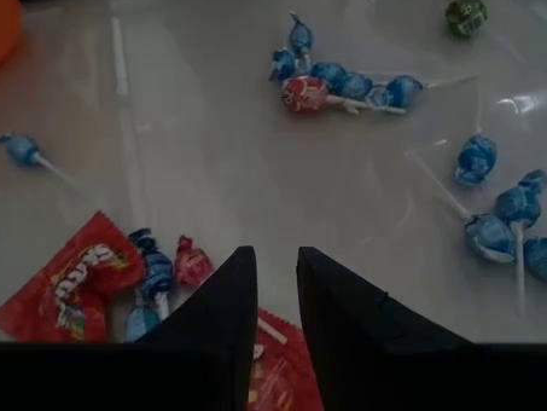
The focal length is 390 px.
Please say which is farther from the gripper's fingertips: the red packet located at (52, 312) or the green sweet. green sweet
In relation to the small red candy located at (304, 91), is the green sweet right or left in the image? right
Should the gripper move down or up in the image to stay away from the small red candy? down
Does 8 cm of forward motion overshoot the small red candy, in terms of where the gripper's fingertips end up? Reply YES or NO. NO.
